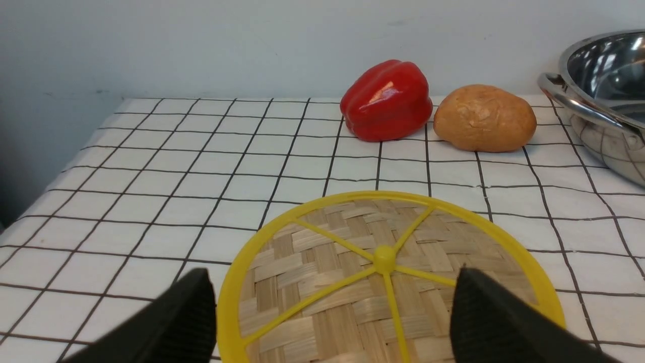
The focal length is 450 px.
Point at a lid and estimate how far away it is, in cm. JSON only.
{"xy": [352, 237], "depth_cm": 32.0}
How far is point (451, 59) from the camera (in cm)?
53.3
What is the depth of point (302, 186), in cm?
41.4
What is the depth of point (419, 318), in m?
0.262
